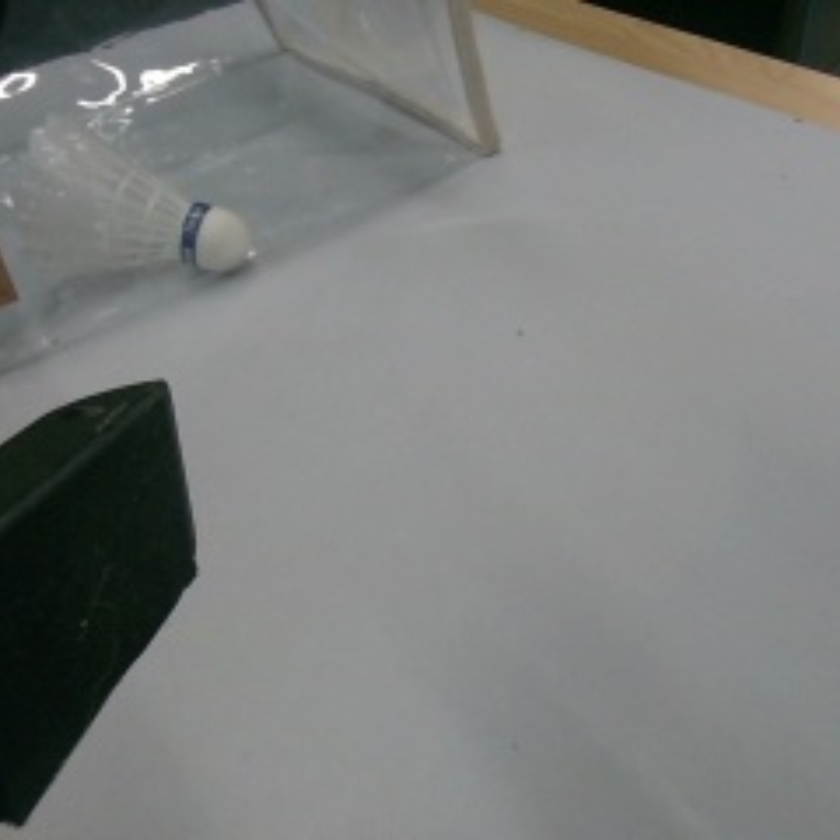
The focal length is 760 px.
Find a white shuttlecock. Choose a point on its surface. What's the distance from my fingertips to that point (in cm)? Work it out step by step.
Where the fingertips would meet: at (569, 463), depth ≈ 11.2 cm
White shuttlecock: at (106, 218), depth ≈ 31.2 cm
Ahead = object depth - fingertip depth = 31.2 - 11.2 = 20.0 cm
Right of the fingertips ≈ -17.5 cm
Down from the fingertips ≈ -8.9 cm
Total distance = sqrt(ahead^2 + right^2 + down^2) = sqrt(20.0^2 + (-17.5)^2 + (-8.9)^2) = 28.0 cm
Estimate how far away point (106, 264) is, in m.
0.317
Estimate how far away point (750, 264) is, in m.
0.297
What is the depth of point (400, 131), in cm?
39.2
